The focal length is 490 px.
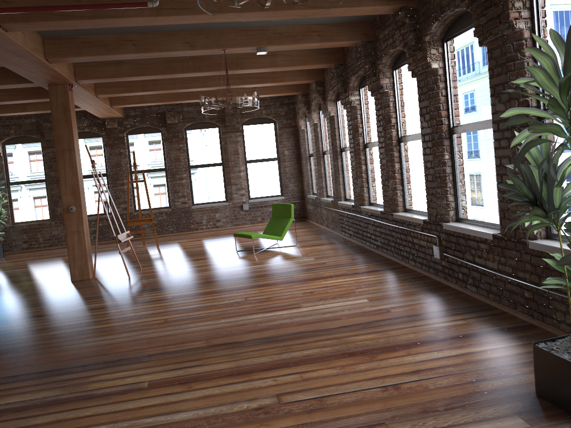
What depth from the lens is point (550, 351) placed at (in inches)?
112

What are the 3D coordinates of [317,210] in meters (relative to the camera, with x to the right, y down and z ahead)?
(0.76, 0.46, 11.78)

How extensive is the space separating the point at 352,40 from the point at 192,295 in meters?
4.05

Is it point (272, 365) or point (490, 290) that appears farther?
point (490, 290)

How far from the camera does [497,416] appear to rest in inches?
107

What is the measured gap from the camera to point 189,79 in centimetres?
939

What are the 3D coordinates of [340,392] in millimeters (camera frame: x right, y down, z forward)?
(354, 1299, 3184)

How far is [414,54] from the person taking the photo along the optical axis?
566 cm

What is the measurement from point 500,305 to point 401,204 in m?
2.59

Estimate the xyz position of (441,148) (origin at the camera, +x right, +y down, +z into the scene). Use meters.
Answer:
(1.73, -0.47, 5.47)

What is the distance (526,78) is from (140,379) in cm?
328

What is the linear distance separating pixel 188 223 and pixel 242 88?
7049 millimetres

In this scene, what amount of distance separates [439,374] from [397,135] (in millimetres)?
4146

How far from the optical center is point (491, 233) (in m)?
4.57

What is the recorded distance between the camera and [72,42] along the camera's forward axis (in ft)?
20.6

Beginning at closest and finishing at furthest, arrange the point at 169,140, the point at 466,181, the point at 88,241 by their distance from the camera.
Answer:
the point at 466,181 < the point at 88,241 < the point at 169,140

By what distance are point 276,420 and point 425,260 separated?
364 centimetres

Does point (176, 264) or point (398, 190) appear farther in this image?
point (176, 264)

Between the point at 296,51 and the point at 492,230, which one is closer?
the point at 492,230

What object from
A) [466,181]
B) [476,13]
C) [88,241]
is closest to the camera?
[476,13]

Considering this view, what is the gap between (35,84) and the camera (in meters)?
7.68

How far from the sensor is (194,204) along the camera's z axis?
42.5ft

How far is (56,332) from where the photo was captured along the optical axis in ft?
16.8
